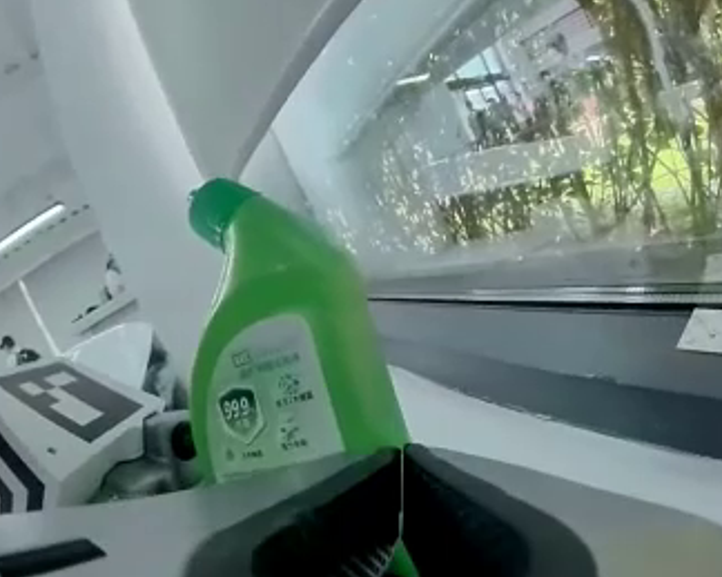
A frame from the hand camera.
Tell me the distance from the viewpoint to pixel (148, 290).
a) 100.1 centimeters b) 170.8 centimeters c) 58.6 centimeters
c) 58.6 centimeters
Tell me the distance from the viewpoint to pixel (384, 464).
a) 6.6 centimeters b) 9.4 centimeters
b) 9.4 centimeters
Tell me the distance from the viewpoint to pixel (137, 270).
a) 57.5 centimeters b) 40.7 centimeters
a) 57.5 centimeters
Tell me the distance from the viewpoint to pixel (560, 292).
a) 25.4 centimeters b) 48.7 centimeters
a) 25.4 centimeters
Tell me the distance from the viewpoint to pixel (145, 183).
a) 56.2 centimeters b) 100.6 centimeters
a) 56.2 centimeters
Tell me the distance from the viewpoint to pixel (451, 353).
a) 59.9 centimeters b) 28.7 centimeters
b) 28.7 centimeters
